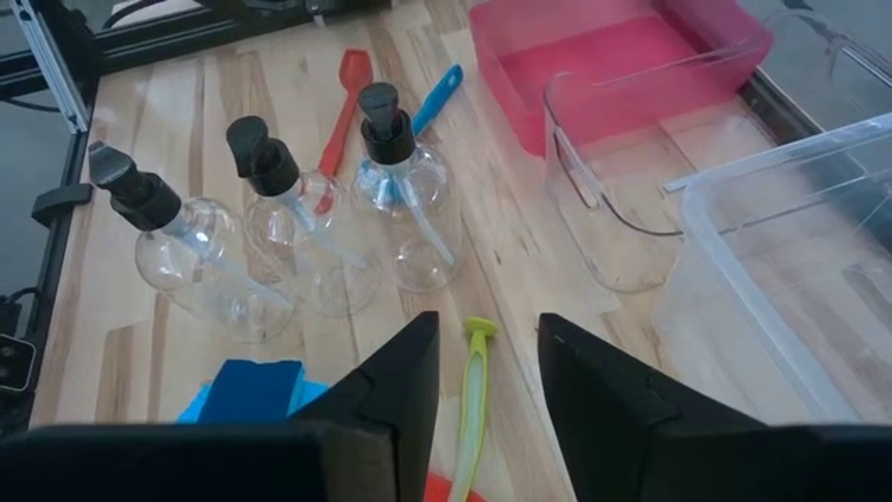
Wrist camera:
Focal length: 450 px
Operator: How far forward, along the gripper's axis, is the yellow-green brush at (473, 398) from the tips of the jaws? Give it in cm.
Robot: 19.4 centimeters
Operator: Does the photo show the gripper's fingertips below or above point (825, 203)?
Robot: below
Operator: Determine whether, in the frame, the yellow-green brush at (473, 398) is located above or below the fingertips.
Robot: below
